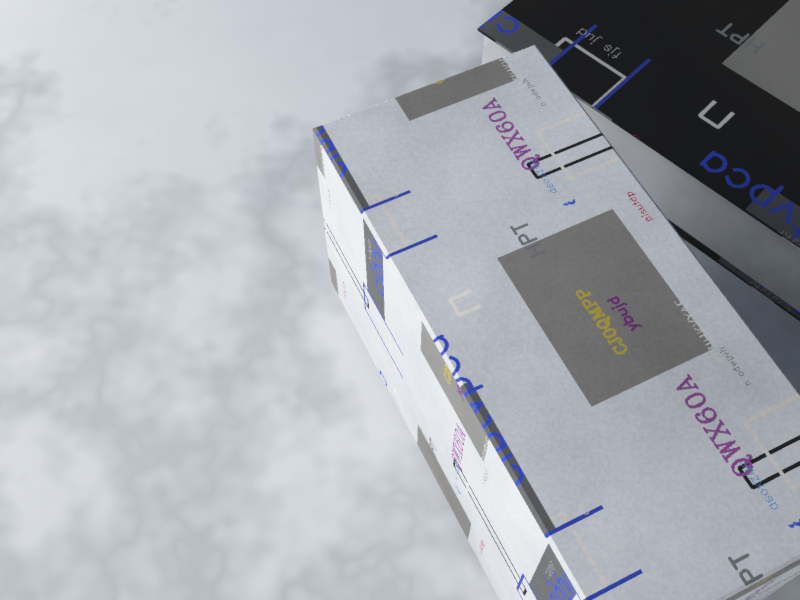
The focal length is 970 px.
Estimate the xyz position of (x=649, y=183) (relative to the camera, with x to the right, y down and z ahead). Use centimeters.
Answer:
(7.8, -3.6, 30.3)

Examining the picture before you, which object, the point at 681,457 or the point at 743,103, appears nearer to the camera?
the point at 681,457

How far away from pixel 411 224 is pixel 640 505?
7.9 cm

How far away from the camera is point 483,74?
0.242 meters

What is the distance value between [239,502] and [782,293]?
17.1 centimetres

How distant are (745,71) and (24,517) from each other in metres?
0.249

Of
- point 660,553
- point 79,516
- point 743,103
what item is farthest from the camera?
point 743,103

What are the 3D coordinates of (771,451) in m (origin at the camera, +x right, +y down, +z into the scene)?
(0.074, 0.030, 0.192)

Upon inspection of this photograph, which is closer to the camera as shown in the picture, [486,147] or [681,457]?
[681,457]

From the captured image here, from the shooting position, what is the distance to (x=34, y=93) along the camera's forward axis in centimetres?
33.6

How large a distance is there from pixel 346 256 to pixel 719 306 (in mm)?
97

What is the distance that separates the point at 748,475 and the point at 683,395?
0.065 ft

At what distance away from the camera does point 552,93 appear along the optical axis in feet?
0.782

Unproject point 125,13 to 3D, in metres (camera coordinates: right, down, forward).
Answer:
(-0.100, -0.105, 0.355)

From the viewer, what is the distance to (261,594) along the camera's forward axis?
9.90 inches

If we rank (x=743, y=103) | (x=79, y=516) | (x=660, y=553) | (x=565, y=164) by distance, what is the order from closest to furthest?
(x=660, y=553)
(x=565, y=164)
(x=79, y=516)
(x=743, y=103)

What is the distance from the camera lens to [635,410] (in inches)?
7.74

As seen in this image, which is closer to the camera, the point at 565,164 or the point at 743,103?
the point at 565,164

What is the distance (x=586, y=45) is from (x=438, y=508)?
152mm

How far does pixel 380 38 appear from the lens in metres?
0.348

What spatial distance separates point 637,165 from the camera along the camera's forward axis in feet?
0.989

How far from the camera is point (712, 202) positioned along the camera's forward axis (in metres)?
0.288

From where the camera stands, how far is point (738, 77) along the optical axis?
0.301 metres
